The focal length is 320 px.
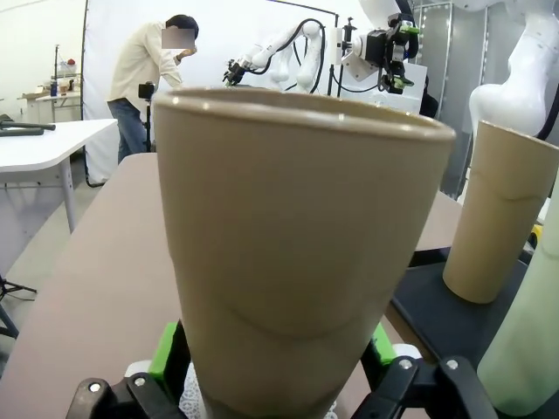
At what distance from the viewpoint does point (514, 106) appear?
485 millimetres

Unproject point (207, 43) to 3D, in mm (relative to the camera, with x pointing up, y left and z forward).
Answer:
(1572, 618, 2558)

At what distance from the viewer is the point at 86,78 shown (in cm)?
227.6

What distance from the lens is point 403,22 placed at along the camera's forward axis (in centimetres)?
43.3

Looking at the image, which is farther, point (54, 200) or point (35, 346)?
point (54, 200)

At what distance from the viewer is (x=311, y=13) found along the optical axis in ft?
9.13

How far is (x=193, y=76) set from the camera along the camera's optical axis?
2.65 metres

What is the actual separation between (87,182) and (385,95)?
2.65m

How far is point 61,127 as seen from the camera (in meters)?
0.90

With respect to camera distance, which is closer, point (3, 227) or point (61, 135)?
point (61, 135)

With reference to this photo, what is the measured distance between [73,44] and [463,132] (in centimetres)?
473.4

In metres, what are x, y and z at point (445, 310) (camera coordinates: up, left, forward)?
(-0.080, -0.144, 0.234)

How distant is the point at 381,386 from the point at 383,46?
58.7 centimetres

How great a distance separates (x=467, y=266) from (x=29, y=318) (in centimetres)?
36.0

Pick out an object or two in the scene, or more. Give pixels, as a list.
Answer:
- lacy coaster [188,397]

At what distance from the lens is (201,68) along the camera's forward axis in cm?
264.0

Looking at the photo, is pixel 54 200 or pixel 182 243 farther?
pixel 54 200

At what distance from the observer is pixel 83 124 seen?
95.3 centimetres
